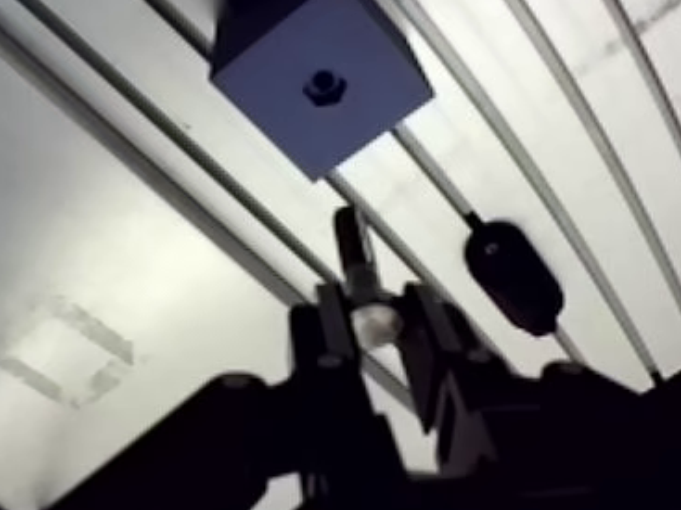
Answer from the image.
Is it the blue block at [290, 25] or the surface at [169, 32] that's closer to the camera?
Answer:
The blue block at [290, 25]
I'd like the distance from the camera to the black holder at [511, 277].
Answer:
468 mm
What's the z-distance of the surface at [592, 197] from the camera?
Answer:
460 mm
distance camera the surface at [468, 60]
Answer:
389 mm
How far away from the viewer does the surface at [359, 30] sit?
Answer:
301 mm
the camera and the surface at [559, 93] less than 700 mm apart?
Answer:
Yes
